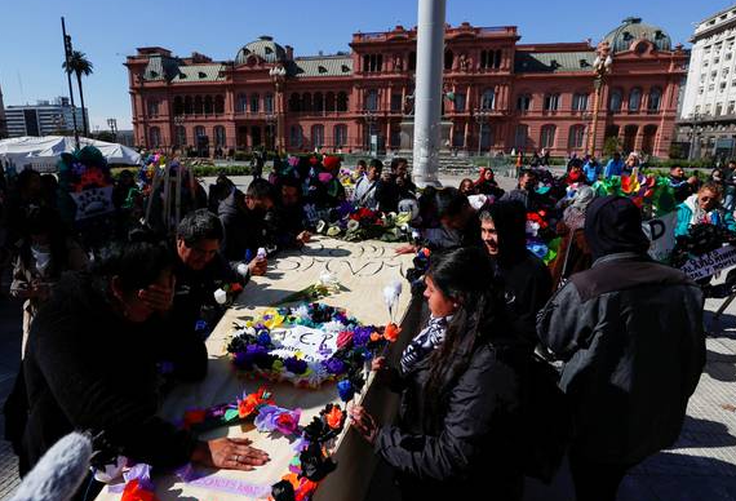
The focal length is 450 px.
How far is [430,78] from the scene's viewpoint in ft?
35.7

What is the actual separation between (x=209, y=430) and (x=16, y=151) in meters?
17.1

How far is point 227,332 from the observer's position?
262 centimetres

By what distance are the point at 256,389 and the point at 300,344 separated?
0.39m

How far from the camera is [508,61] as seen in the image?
44.2 m

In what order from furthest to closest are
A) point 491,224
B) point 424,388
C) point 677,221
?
point 677,221
point 491,224
point 424,388

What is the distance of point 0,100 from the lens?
5703cm

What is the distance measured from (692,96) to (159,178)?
72.3m

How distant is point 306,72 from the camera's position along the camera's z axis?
51.1m

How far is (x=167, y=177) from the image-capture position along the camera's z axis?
474 centimetres

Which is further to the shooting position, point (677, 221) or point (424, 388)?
point (677, 221)

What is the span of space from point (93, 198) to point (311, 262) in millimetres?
2277

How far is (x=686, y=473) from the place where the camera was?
3.05 m

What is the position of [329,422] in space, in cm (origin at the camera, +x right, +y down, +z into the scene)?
(-15, 68, 178)

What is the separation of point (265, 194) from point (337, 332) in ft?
6.03

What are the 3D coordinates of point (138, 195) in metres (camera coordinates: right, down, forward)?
(-3.59, -0.86, 7.00)

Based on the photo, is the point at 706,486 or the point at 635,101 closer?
the point at 706,486

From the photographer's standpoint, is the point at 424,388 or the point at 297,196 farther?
the point at 297,196

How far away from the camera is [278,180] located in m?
4.81

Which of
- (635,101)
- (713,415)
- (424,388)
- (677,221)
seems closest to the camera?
(424,388)

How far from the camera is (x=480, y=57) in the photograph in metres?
44.9

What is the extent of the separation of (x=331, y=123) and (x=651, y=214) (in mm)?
46055

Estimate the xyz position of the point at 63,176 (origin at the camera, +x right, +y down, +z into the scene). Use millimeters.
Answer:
(-2856, -697, 4185)
